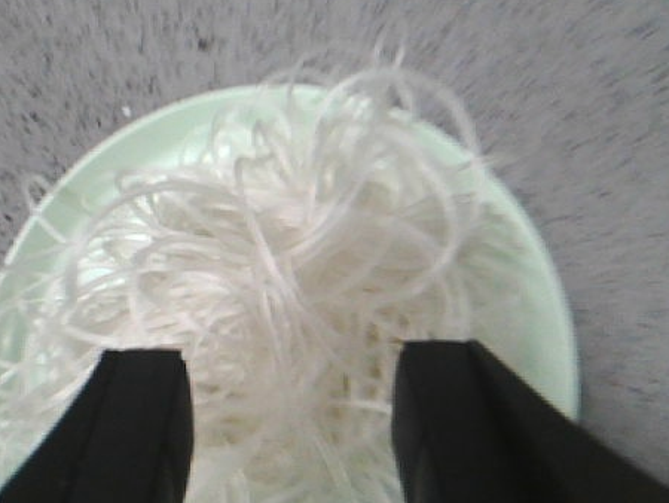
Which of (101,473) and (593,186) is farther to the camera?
(593,186)

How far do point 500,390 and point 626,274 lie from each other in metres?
0.184

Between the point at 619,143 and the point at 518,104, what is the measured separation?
0.039 m

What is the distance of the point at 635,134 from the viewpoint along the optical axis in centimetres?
28.3

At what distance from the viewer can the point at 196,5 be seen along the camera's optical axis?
0.290 metres

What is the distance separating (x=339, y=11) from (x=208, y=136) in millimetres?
80

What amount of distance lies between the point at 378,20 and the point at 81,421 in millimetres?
227

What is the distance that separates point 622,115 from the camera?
0.285 meters

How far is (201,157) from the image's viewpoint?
0.260 meters

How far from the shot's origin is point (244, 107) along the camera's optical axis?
25.8 cm

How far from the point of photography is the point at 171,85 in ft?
0.917

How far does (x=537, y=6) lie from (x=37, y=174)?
206mm

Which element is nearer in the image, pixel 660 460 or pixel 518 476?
pixel 518 476

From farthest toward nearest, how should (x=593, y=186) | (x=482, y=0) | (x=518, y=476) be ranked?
(x=482, y=0) → (x=593, y=186) → (x=518, y=476)

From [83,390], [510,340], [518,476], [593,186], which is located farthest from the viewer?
[593,186]

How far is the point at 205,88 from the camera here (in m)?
0.280

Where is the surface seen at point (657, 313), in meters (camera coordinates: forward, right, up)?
(0.264, 0.110, -0.020)

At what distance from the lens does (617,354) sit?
0.259 m

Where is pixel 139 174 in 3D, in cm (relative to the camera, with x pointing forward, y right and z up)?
(25.4, -6.9, 2.7)

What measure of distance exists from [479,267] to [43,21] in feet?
0.640

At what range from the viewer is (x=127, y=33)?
0.285 m

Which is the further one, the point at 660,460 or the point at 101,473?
the point at 660,460

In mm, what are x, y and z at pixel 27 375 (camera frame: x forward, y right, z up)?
(230, -97, -39)
